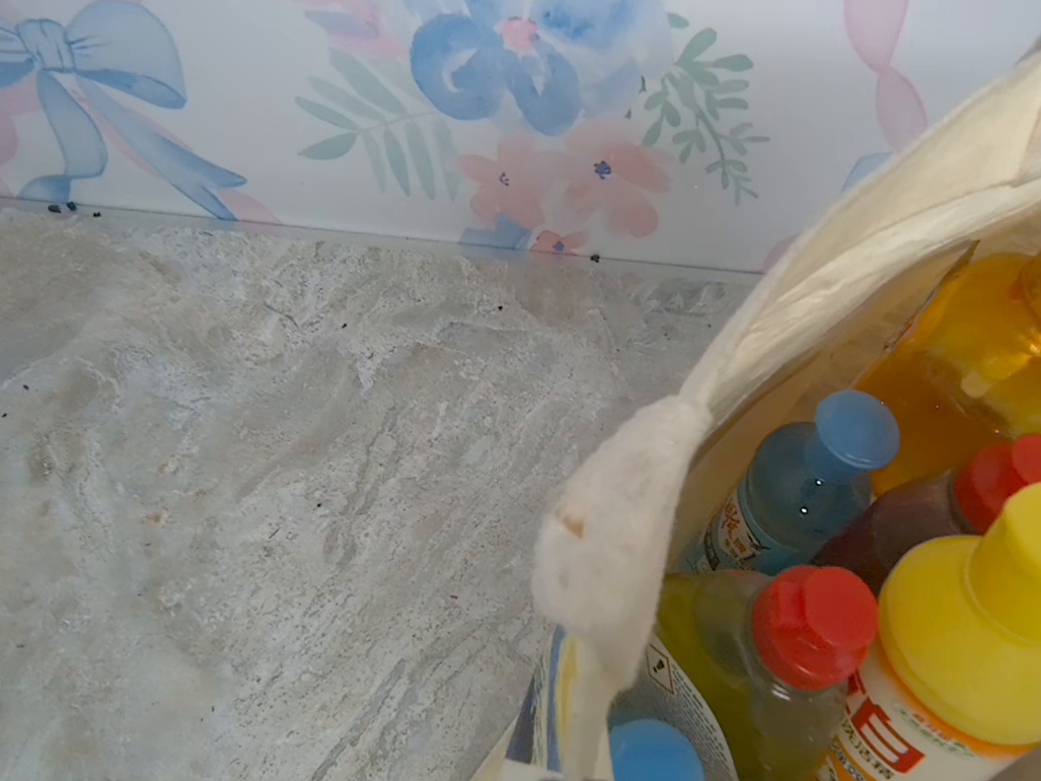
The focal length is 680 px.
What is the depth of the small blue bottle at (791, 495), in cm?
26.6
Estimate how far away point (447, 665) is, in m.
0.352
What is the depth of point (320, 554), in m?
0.371
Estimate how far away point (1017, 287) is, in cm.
24.8
